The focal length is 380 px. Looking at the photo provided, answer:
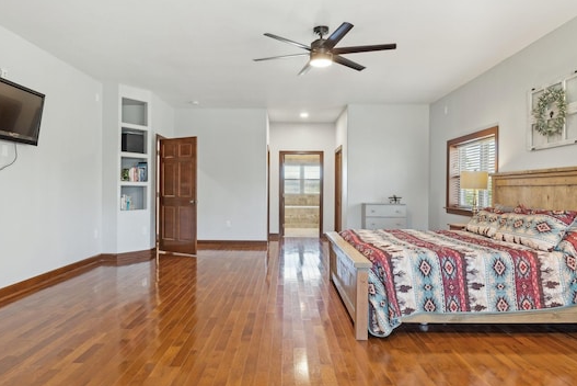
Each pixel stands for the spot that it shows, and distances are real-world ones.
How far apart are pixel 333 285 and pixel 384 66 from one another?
2760mm

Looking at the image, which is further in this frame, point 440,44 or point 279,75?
point 279,75

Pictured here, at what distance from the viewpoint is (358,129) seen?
22.4ft

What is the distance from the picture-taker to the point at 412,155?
270 inches

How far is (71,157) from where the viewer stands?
4936mm

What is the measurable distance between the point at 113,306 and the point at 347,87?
4225mm

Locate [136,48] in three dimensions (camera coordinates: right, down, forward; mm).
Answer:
(-1691, -1600, 4168)

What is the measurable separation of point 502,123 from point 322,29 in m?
2.65

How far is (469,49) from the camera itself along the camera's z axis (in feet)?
13.8

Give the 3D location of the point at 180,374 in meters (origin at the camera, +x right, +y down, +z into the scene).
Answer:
(-0.65, 1.09, 2.30)

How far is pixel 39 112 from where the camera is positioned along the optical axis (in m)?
4.07

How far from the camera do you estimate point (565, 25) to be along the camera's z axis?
356cm

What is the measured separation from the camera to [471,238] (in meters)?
3.75

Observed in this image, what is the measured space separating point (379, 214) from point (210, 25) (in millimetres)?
4169

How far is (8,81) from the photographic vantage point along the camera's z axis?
353cm

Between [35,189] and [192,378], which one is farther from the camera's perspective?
[35,189]

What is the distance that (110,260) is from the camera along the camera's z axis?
561 cm

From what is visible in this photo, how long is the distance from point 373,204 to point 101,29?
4685mm

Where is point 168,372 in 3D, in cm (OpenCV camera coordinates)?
(-73, 109, 232)

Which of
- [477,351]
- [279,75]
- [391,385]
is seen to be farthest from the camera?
[279,75]

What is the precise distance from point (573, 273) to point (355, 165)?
4143 mm

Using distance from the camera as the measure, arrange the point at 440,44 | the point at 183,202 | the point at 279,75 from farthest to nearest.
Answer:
the point at 183,202, the point at 279,75, the point at 440,44

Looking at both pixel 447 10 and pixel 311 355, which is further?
pixel 447 10
